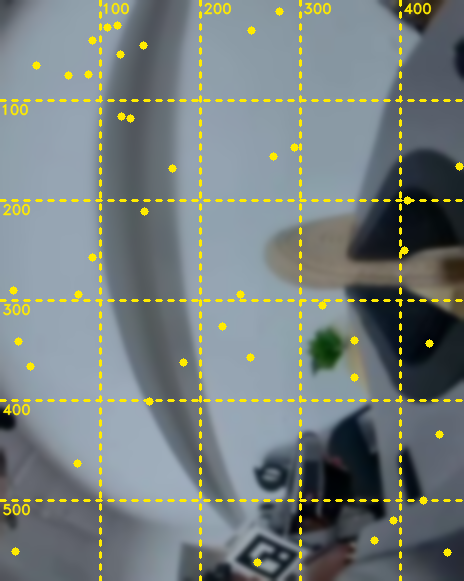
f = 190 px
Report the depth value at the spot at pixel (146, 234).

That's 59.6 cm.

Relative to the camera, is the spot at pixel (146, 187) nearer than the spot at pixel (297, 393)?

Yes.

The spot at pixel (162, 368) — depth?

It's roughly 75.9 cm from the lens.

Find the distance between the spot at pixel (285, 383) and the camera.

75.4 cm, roughly.

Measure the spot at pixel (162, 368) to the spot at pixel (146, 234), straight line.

53.0 cm or so.

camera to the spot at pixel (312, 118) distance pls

It's roughly 44.2 cm from the lens.

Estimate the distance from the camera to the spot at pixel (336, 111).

Looks like 42.1 cm.

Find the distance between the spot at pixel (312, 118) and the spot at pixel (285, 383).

I get 101.1 cm.

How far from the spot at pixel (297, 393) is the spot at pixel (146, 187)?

Roughly 100.3 cm.

